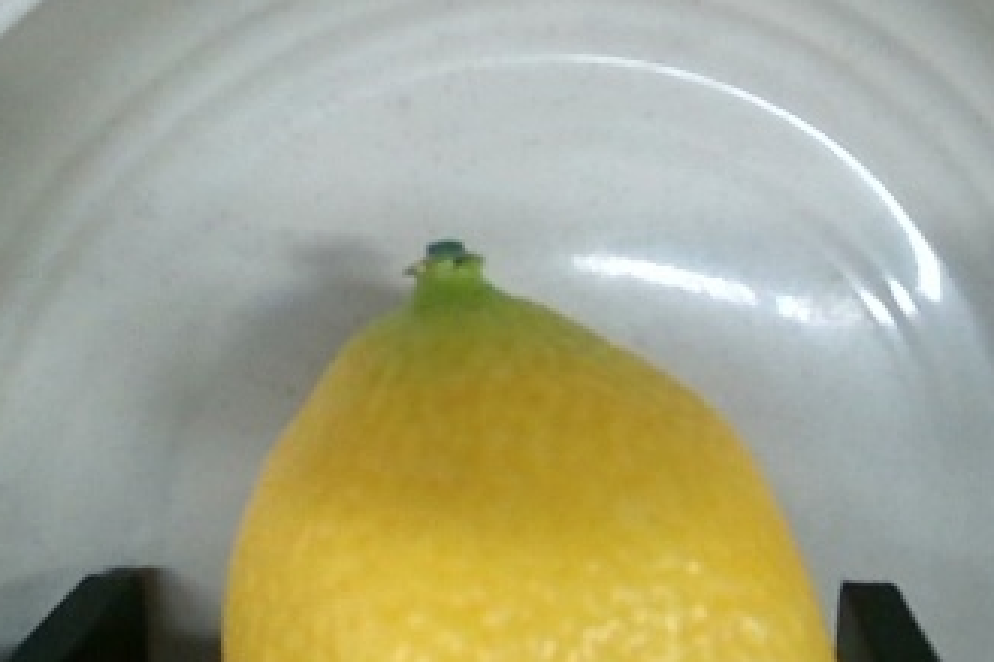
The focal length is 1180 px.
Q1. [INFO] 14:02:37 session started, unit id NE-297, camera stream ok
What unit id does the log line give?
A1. The unit id is NE-297.

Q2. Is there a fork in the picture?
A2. No, there is no fork in view.

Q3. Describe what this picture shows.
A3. A yellow fruit with a greenish stem end, which looks like a lemon, is seen close up against a shiny pale dish, with a dark gripper finger on either side.

Q4. Which way, up or down in the wrist camera picture, should the jaws move so they point straight at the lemon @ [527, 636]?
A4. up

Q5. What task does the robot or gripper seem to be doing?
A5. Picking up or placing a fruit

